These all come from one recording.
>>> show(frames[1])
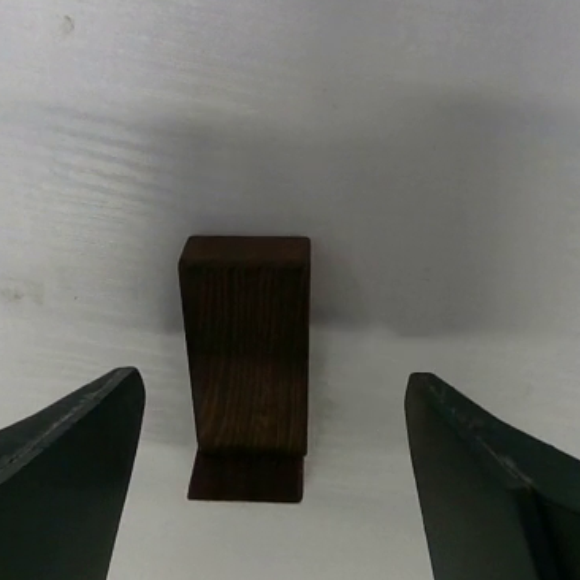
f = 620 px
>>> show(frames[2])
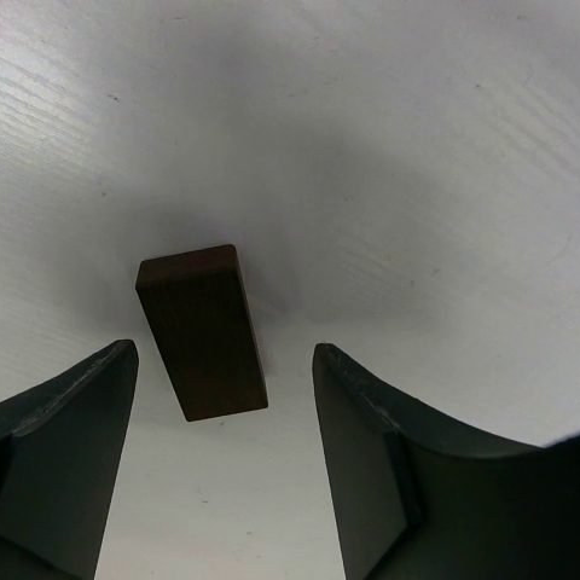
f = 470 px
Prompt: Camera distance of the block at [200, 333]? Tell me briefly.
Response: I'd say 0.143m.

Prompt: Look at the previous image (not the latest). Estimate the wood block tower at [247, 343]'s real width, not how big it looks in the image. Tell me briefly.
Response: Best guess: 0.029m.

